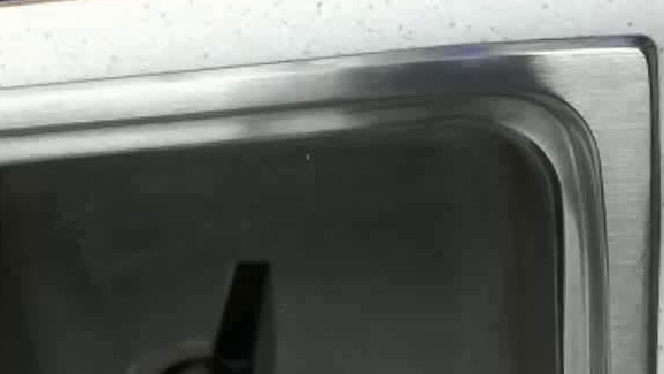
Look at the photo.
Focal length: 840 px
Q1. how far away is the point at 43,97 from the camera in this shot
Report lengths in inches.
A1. 17

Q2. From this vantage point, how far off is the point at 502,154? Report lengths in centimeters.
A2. 52

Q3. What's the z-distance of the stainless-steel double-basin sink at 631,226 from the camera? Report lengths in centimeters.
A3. 44

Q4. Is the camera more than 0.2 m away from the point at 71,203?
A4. Yes

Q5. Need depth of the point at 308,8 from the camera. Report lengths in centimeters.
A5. 41

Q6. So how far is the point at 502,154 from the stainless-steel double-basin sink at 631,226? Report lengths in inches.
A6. 4

